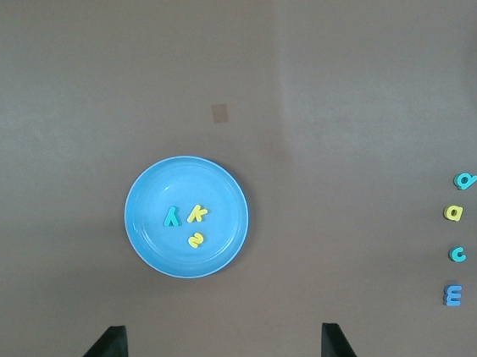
Q1. need to line up on the blue plate at pixel (165,194), how much each way
[millimetres]
A1. Move 123 mm to the left and 48 mm up.

Q2. Tell me the distance between the camera and the blue plate at pixel (165,194). [millimetres]
A2. I'd estimate 537 mm.

